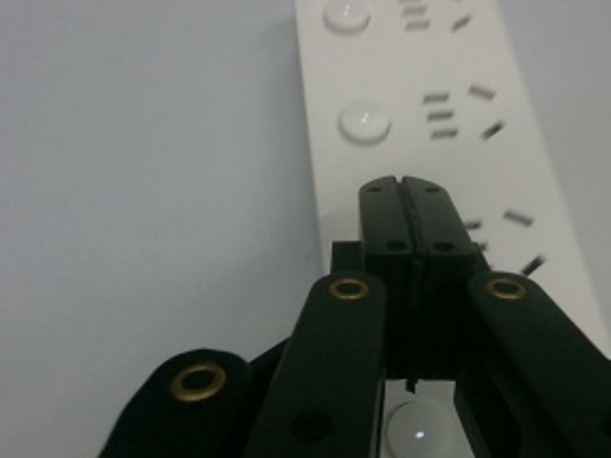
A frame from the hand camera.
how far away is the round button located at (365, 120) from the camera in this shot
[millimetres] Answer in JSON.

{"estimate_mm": 135}

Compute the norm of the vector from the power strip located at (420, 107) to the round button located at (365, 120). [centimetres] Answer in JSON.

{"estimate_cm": 1.8}

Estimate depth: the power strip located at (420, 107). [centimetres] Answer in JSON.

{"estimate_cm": 13.9}

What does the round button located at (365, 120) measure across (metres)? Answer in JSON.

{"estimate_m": 0.014}

